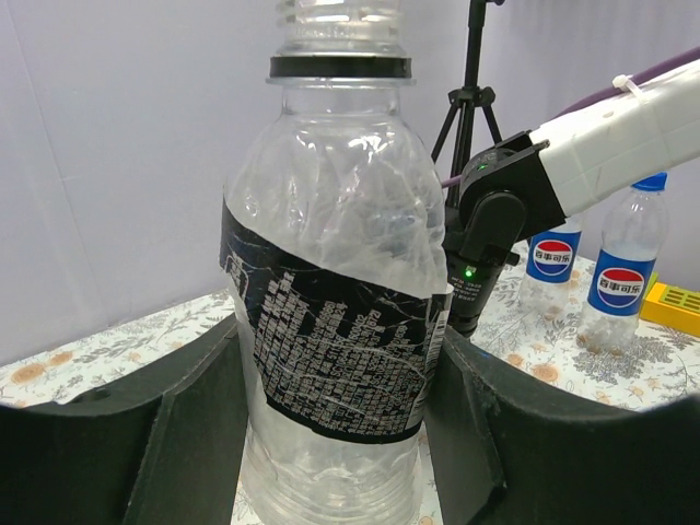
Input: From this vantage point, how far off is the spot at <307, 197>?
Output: 8.6 cm
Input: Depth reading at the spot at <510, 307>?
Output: 65.4 cm
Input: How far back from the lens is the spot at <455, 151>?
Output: 63.2 cm
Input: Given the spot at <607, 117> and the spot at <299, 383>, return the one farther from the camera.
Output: The spot at <607, 117>
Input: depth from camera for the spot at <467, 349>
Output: 10.4 cm
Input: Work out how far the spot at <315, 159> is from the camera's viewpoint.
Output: 8.8 cm
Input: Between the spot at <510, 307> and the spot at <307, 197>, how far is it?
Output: 63.1 cm
